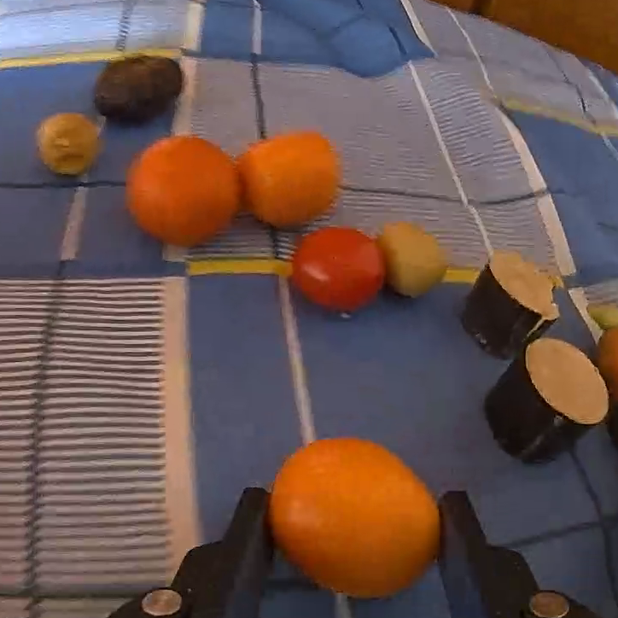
Looking at the orange fruit seen at x=354, y=519 and the red fruit seen at x=335, y=265, what sits nearer the lens is the orange fruit.
The orange fruit seen at x=354, y=519 is approximately 4.0 cm in width.
The red fruit seen at x=335, y=265 is roughly 3.1 cm across.
